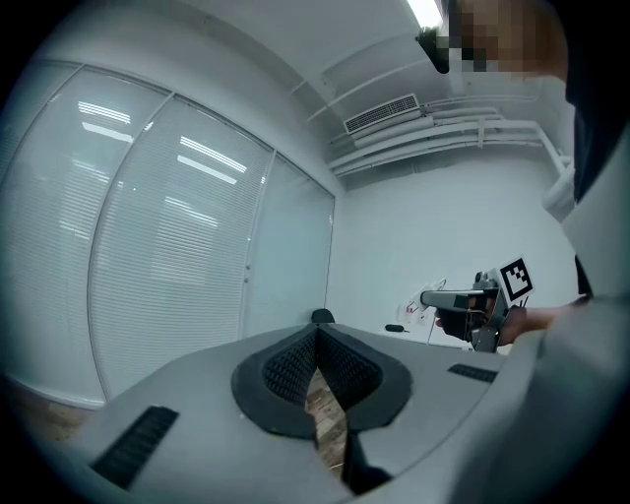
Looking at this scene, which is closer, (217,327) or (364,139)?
(217,327)

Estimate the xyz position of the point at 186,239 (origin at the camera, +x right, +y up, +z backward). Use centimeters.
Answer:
(-85.3, 7.1, -80.0)

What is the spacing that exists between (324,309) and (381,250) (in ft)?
3.387

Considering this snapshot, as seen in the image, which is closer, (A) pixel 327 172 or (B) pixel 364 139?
(B) pixel 364 139

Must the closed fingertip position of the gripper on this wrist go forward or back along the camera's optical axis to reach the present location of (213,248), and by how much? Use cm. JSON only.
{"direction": "forward", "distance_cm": 83.1}

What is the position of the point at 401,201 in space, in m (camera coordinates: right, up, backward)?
(1.121, 0.644, -1.735)

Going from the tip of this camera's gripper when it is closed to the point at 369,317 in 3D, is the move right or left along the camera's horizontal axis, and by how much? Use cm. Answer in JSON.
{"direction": "right", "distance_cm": 65.1}

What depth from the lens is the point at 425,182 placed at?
1.561 m

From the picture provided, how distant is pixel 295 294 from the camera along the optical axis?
4.980 ft

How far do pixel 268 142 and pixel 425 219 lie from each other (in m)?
1.929

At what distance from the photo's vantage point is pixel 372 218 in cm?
193.7

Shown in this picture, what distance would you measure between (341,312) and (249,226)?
154.2 cm

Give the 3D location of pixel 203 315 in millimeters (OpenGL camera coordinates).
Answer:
(-787, -458, -846)

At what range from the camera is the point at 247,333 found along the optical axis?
109.5 centimetres

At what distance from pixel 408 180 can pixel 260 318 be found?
2.394 metres

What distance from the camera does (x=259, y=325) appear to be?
1183 mm

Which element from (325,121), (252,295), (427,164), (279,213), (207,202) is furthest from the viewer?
(325,121)

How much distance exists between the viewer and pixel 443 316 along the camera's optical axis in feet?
0.640

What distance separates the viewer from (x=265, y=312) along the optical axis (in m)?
1.240

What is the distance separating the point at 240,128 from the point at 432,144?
208.6 cm

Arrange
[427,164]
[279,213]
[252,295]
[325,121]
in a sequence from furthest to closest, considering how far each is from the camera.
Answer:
[325,121] → [427,164] → [279,213] → [252,295]

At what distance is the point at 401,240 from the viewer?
1640mm

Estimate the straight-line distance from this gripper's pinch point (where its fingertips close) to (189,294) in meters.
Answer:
1.117

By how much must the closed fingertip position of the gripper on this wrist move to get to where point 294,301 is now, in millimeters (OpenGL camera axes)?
(-226, -489, -1398)

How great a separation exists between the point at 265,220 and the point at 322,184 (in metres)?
1.019

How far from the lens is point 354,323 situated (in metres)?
1.749

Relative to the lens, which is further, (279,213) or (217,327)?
(279,213)
